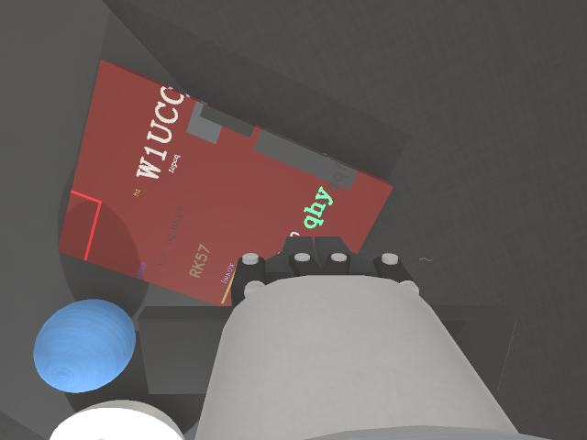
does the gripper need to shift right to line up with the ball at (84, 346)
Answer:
Nope
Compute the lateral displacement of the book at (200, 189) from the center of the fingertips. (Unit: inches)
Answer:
Left: 2.4 in
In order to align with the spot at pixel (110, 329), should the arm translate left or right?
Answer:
Left
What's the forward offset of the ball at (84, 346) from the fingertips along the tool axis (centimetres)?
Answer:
About 5.5 cm
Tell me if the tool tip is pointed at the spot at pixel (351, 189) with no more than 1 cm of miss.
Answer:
Nope
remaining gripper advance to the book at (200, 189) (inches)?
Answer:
About 3.5 in
